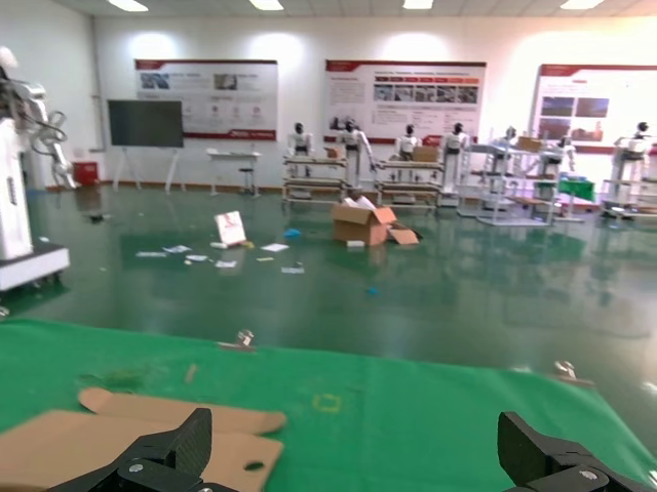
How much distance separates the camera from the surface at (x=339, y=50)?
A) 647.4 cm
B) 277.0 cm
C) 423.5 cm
A

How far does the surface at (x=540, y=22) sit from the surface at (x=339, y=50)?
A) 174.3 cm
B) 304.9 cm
B

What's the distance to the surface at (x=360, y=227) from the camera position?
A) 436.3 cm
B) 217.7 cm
A

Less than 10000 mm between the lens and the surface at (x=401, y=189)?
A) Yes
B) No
A

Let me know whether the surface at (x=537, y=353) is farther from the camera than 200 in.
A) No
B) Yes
A

